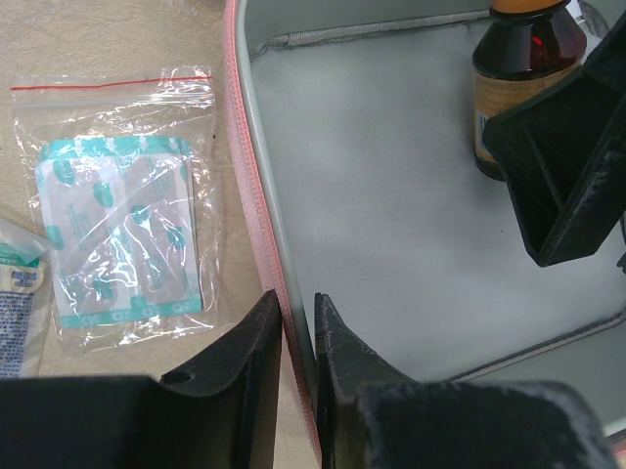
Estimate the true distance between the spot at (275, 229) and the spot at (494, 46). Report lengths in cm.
12.7 cm
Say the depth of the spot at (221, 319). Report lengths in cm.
19.9 cm
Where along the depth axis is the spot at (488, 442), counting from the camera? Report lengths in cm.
2.9 cm
